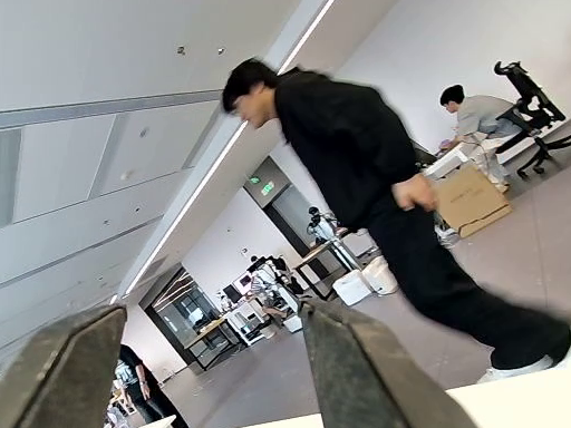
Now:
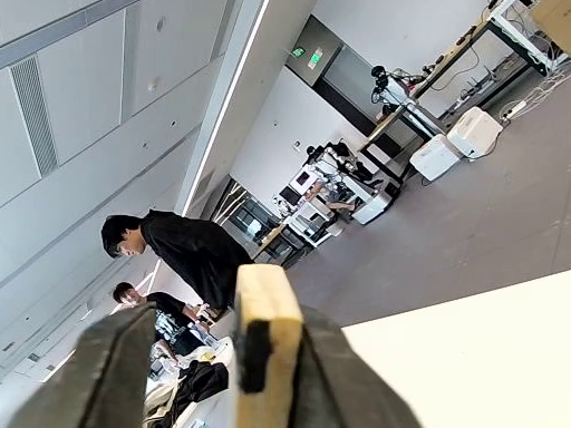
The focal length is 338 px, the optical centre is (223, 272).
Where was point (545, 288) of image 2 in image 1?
hidden
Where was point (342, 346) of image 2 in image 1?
on the gripper
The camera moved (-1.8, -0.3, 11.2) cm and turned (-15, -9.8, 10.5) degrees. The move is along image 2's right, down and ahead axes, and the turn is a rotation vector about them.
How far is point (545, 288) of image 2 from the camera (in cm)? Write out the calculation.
Match in image 1: hidden, so can't triangulate
Depth by eye ≈ 36.2 cm
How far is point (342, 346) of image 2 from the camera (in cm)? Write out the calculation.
Match in image 1: it moves with the camera, so can't triangulate
Depth by eye ≈ 7.1 cm
